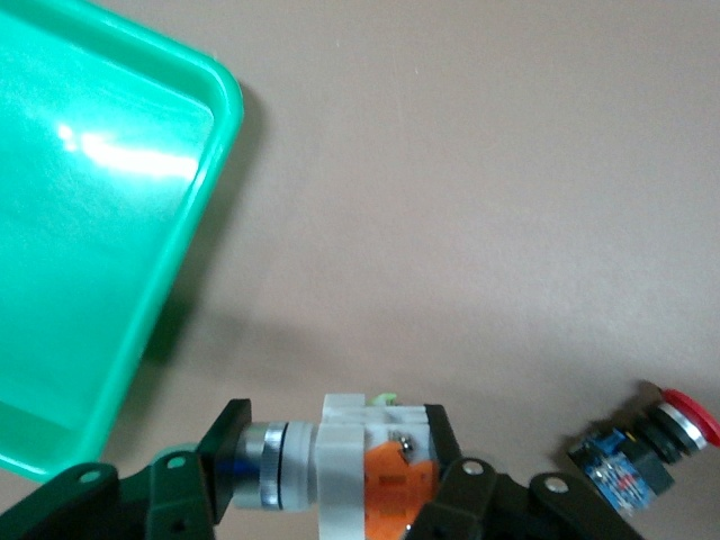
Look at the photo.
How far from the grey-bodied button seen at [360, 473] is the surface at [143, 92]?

Approximately 24.5 centimetres.

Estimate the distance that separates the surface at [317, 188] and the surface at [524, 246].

Approximately 12.9 centimetres.

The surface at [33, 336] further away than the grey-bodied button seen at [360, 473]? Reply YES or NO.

YES.

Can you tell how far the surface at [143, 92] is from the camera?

Approximately 25.2 centimetres.

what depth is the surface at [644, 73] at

Approximately 25.8 centimetres.

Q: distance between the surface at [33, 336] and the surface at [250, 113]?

Approximately 18.7 centimetres.

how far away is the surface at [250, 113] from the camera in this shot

Approximately 25.5 centimetres.

